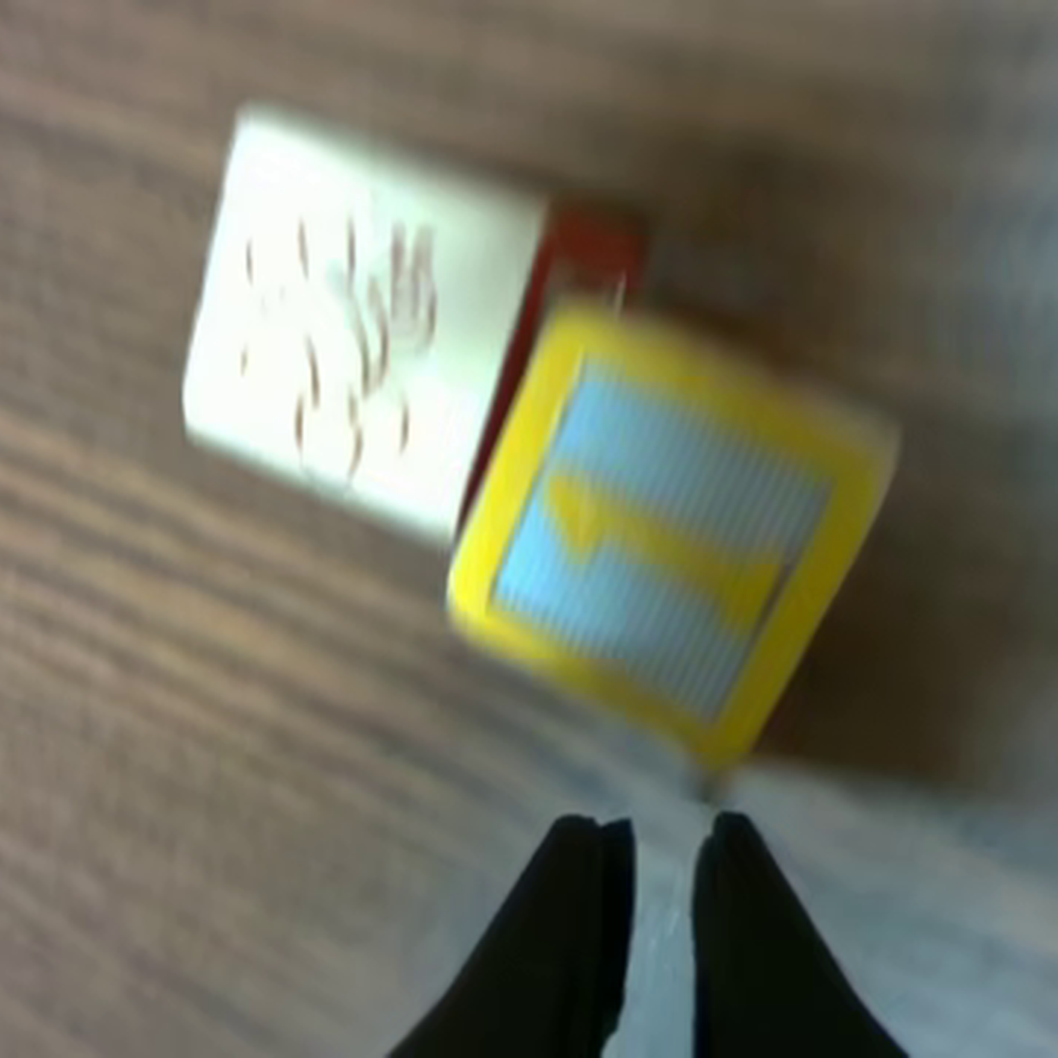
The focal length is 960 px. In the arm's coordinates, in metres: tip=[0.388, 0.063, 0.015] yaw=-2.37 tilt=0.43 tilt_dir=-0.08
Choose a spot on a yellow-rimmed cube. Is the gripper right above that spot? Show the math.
Yellow-rimmed cube: pixel (689, 474)
Where the gripper would land: (669, 790)
Gap right in the image ≈ 0.009 m
Gap up in the image ≈ 0.041 m
Image right, in the arm's axes = (cos(yaw), sin(yaw)) = (cos(-2.37), sin(-2.37)) = (-0.717, -0.697)
Image up, in the arm's axes = (-sin(yaw), cos(yaw)) = (0.697, -0.717)
Move = gap right · image right + gap up · image up = 0.009 · (-0.717, -0.697) + 0.041 · (0.697, -0.717) = (0.022, -0.036) m
Target = tip + move = (0.388, 0.063) + (0.022, -0.036) = (0.410, 0.027) m
Length of the move = √(0.022² + (-0.036)²) = 0.042 m
Lined up (within 0.02 m)? 0.042 ≥ 0.02, so no
